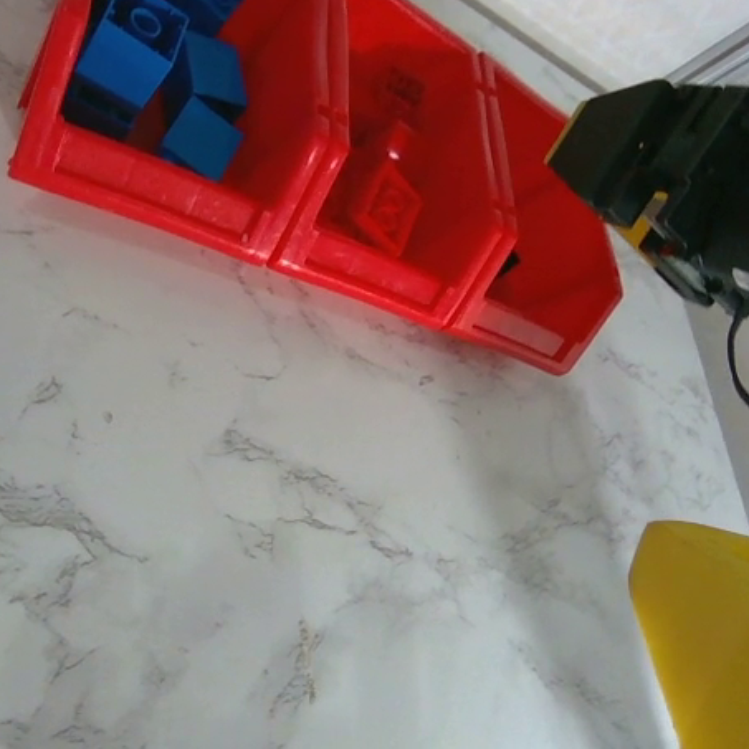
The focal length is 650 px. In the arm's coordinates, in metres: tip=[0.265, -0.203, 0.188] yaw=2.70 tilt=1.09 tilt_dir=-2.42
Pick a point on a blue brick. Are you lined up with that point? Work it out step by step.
Blue brick: pixel (128, 58)
Going straight down, the gripper lands at: (1, 601)
Error right in the picture: about -0.007 m (measured parallel to the ground, though from here the point appears right of the landing spot)
Error up in the picture: about 0.207 m
Picture right, in the arm's axes = (cos(yaw), sin(yaw)) = (cos(2.70), sin(2.70)) = (-0.904, 0.427)
Picture up, in the arm's axes = (-sin(yaw), cos(yaw)) = (-0.427, -0.904)
Move = error right * picture right + error up * picture up = -0.007 * (-0.904, 0.427) + 0.207 * (-0.427, -0.904) = (-0.082, -0.190) m
Target = tip + move = (0.265, -0.203) + (-0.082, -0.190) = (0.183, -0.393) m
Length of the move = sqrt((-0.082)^2 + (-0.190)^2) = 0.207 m
Lined up (within 0.02 m)? 0.207 >= 0.02, so no
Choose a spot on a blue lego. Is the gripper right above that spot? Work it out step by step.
Blue lego: pixel (200, 141)
Going straight down, the gripper lands at: (1, 601)
Error right in the picture: about 0.039 m
Error up in the picture: about 0.204 m
Picture right, in the arm's axes = (cos(yaw), sin(yaw)) = (cos(2.70), sin(2.70)) = (-0.904, 0.427)
Picture up, in the arm's axes = (-sin(yaw), cos(yaw)) = (-0.427, -0.904)
Move = error right * picture right + error up * picture up = 0.039 * (-0.904, 0.427) + 0.204 * (-0.427, -0.904) = (-0.122, -0.168) m
Target = tip + move = (0.265, -0.203) + (-0.122, -0.168) = (0.143, -0.371) m
Length of the move = sqrt((-0.122)^2 + (-0.168)^2) = 0.208 m
Lined up (within 0.02 m)? 0.208 >= 0.02, so no
